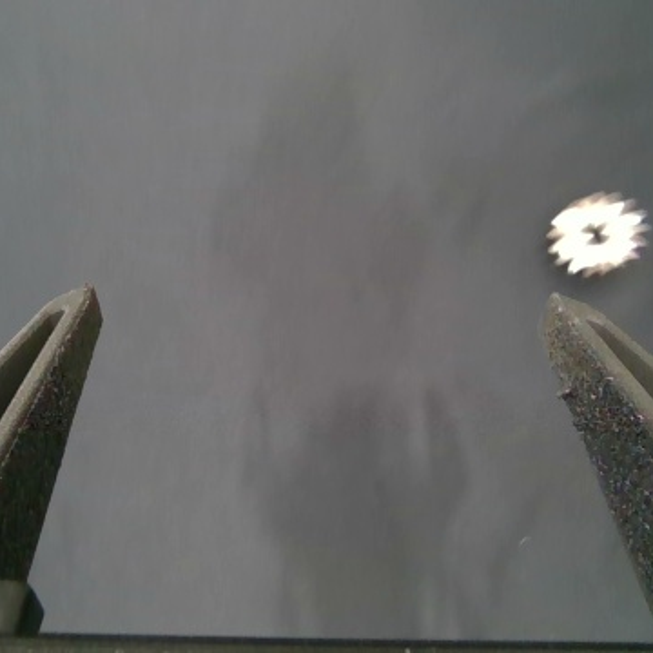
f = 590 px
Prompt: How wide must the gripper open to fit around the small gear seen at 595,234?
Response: 4.9 centimeters.

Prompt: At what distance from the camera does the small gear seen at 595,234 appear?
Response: 31.5 centimeters.

